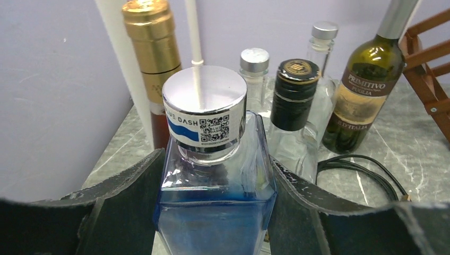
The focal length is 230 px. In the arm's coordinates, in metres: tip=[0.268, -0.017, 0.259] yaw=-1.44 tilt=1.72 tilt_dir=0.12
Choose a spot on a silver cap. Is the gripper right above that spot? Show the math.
Silver cap: pixel (205, 90)
Spot straight below the gripper: (215, 155)
Gap right in the image ≈ 0.000 m
Gap up in the image ≈ -0.020 m, ignoring height (the point only appears above the landing spot because of the viewpoint)
Image right, in the arm's axes = (cos(yaw), sin(yaw)) = (cos(-1.44), sin(-1.44)) = (0.130, -0.991)
Image up, in the arm's axes = (-sin(yaw), cos(yaw)) = (0.991, 0.130)
Move = gap right × image right + gap up × image up = 0.000 × (0.130, -0.991) + (-0.020) × (0.991, 0.130) = (-0.020, -0.003) m
New position = tip + move = (0.268, -0.017) + (-0.020, -0.003) = (0.248, -0.020) m
Distance to move = √((-0.020)² + (-0.003)²) = 0.02022 m
Lined up (within 0.02 m)? 0.02022 ≥ 0.02, so no
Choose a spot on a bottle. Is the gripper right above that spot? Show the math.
Bottle: pixel (216, 201)
Spot straight below the gripper: (215, 155)
Gap right in the image ≈ 0.004 m
Gap up in the image ≈ -0.048 m
Image right, in the arm's axes = (cos(yaw), sin(yaw)) = (cos(-1.44), sin(-1.44)) = (0.130, -0.991)
Image up, in the arm's axes = (-sin(yaw), cos(yaw)) = (0.991, 0.130)
Move = gap right × image right + gap up × image up = 0.004 × (0.130, -0.991) + (-0.048) × (0.991, 0.130) = (-0.047, -0.010) m
New position = tip + move = (0.268, -0.017) + (-0.047, -0.010) = (0.221, -0.027) m
Distance to move = √((-0.047)² + (-0.010)²) = 0.048 m
Lined up (within 0.02 m)? 0.048 ≥ 0.02, so no
